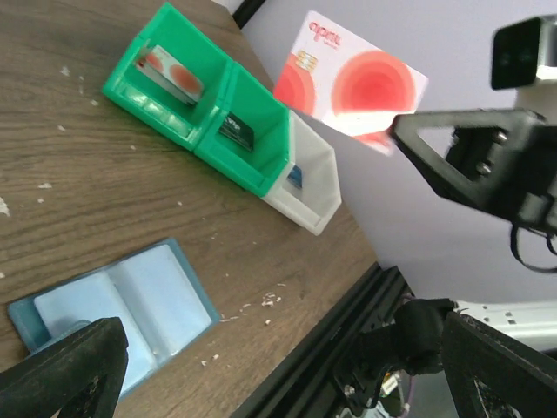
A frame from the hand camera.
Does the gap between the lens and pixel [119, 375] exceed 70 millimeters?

Yes

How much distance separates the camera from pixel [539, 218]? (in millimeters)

Roughly 197 millimeters.

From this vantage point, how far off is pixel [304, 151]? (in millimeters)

About 637 millimeters.

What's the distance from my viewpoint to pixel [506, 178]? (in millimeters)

That's 211 millimeters.

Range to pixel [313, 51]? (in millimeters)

196 millimeters or so.

